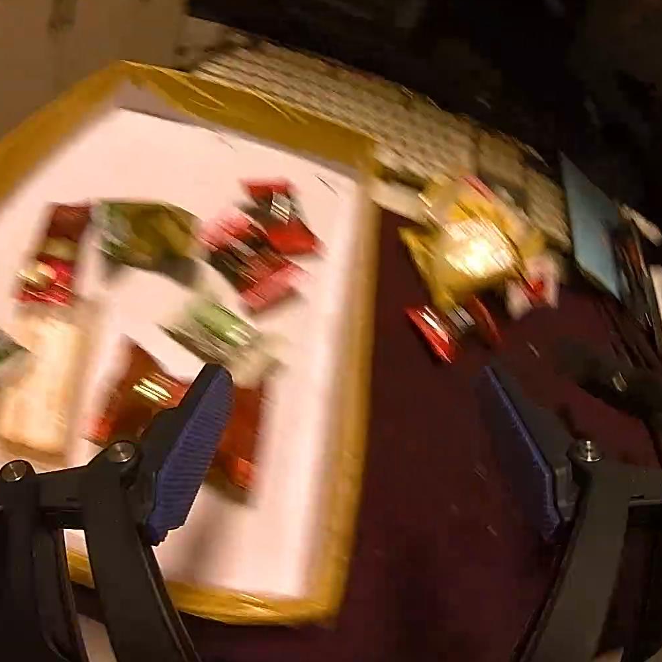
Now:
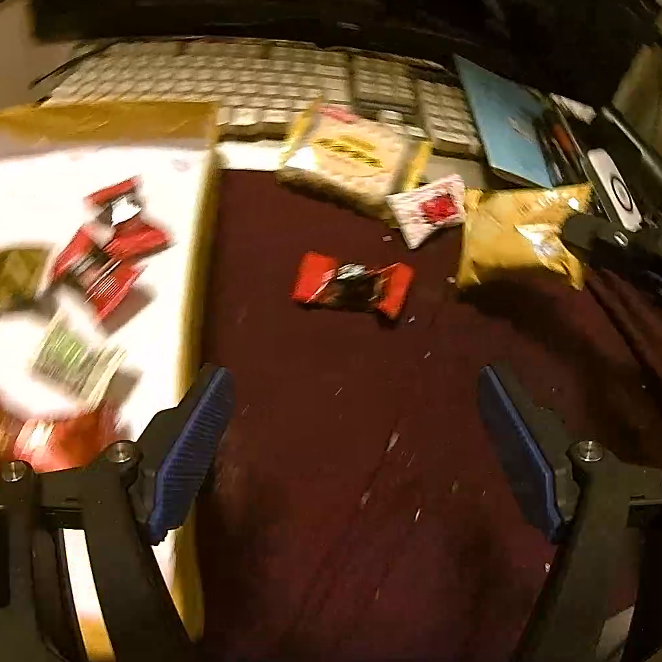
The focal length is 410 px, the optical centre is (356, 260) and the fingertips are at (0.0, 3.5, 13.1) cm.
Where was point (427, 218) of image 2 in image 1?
[528, 296]
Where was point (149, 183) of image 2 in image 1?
[303, 191]
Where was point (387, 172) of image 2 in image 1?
[505, 248]
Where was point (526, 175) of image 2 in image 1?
[601, 278]
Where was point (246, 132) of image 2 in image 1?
[388, 173]
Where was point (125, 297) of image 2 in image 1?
[275, 292]
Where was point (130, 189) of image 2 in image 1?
[284, 190]
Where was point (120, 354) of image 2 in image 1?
[276, 344]
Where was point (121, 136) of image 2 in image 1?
[275, 136]
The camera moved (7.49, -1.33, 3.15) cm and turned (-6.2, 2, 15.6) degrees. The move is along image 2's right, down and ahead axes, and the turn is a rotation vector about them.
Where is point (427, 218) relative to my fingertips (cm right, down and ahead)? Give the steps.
Same point in image 1: (528, 296)
Lens distortion: too large to triangulate
Depth ≈ 27.1 cm
Right of the camera = (x - centre x) * depth / focal length = (427 - 356) * 27.1 / 410 = 4.7 cm
Down from the camera = (y - centre y) * depth / focal length = (218 - 260) * 27.1 / 410 = -2.8 cm
Offset = (right, down, depth) - fingertips = (4.7, -2.8, 27.1) - (0.0, 3.5, 13.1) = (4.7, -6.3, 14.0) cm
Between the fingers? no
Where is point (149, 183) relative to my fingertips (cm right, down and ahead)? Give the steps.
Same point in image 1: (303, 191)
Lens distortion: too large to triangulate
Depth ≈ 25.5 cm
Right of the camera ≈ -14.3 cm
Down from the camera ≈ -5.4 cm
Offset = (right, down, depth) - fingertips = (-14.3, -5.4, 25.5) - (0.0, 3.5, 13.1) = (-14.3, -8.9, 12.4) cm
Between the fingers? no
